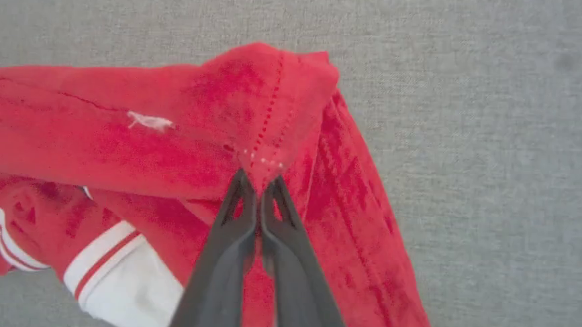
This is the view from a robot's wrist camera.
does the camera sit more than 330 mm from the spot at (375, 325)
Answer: No.
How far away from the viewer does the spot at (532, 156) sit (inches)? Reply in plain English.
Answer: The spot at (532, 156) lies at roughly 6.6 in from the camera.
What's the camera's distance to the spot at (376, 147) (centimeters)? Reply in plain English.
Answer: Relative to the camera, the spot at (376, 147) sits at a depth of 17.5 cm.
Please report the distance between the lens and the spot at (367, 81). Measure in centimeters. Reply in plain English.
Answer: In camera coordinates, the spot at (367, 81) has a depth of 18.0 cm.
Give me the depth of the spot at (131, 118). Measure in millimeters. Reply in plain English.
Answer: The spot at (131, 118) appears at a camera distance of 155 mm.
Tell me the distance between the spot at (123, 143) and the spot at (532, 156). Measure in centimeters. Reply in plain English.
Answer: A string stretched from the spot at (123, 143) to the spot at (532, 156) would measure 19.3 cm.
